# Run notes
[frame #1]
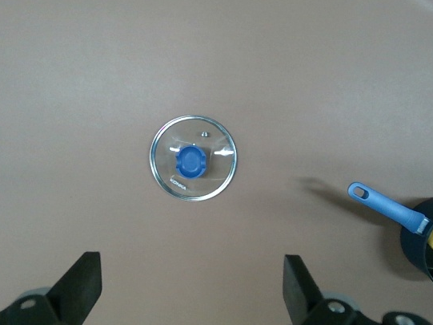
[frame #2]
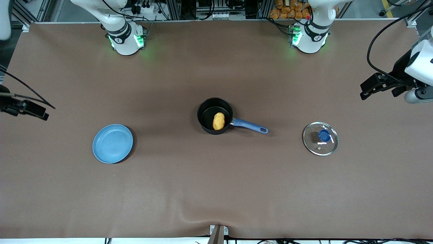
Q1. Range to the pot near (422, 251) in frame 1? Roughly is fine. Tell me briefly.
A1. 22 in or so.

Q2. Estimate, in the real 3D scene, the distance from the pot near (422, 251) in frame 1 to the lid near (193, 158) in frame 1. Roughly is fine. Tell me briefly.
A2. About 18 in apart.

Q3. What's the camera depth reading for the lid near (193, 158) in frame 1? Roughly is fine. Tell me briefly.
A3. Roughly 22 in.

